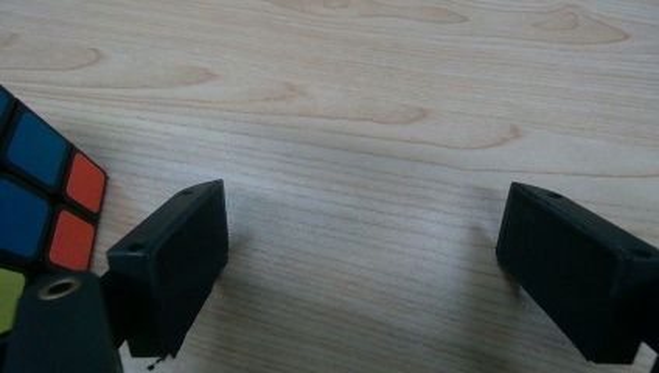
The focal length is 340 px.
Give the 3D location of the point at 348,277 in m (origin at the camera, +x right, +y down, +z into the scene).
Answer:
(0.006, 0.026, 0.097)

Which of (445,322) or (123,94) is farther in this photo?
(123,94)

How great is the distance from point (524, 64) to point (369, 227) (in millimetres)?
96

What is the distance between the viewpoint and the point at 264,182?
111 mm

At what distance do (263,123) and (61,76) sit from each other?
0.087 m

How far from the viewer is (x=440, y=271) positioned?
0.319 ft

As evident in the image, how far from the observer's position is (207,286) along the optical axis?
0.254 ft

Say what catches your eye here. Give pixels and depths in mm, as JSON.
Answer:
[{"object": "cube", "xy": [42, 195], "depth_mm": 83}]

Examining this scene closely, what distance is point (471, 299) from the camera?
0.307 ft

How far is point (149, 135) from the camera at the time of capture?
0.394 feet

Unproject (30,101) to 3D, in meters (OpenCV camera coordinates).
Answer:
(-0.114, -0.032, 0.128)

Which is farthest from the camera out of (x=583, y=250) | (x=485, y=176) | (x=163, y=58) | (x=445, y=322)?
(x=163, y=58)

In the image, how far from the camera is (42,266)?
72 mm

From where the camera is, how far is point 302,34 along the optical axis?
0.144 m

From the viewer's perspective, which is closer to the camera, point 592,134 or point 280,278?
point 280,278

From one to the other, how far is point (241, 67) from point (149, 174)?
0.055m

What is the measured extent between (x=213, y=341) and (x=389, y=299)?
4.9 centimetres

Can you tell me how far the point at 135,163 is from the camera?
115mm
